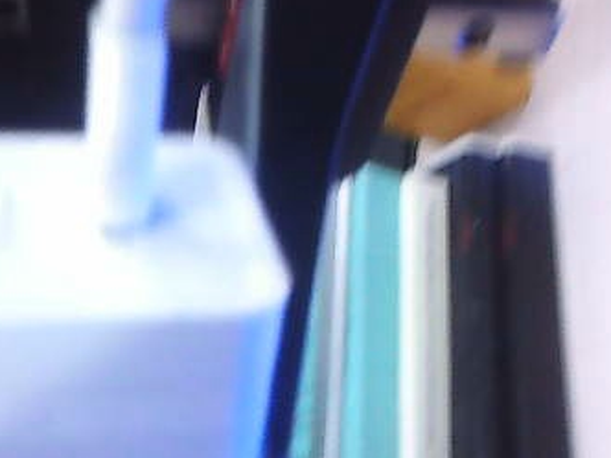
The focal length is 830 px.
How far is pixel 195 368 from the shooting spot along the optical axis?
0.075 m

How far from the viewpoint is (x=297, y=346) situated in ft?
0.357

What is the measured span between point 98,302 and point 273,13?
5.7 centimetres

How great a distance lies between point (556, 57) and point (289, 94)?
18.14 inches

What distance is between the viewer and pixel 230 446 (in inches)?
3.24

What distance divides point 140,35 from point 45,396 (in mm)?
34

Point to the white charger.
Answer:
[21,396]

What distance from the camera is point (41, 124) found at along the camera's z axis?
0.153 m

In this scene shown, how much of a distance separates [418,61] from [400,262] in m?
0.123

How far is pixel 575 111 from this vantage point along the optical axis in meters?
0.510

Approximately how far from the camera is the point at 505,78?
1.757 feet

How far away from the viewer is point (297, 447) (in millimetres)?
474

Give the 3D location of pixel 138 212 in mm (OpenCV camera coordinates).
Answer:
(-16, -2, 80)

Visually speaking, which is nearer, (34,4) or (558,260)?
(34,4)

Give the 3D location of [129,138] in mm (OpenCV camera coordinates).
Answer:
(-17, -9, 78)

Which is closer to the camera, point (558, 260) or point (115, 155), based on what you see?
point (115, 155)

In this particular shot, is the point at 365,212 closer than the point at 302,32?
No

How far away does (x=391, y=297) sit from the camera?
0.470 m
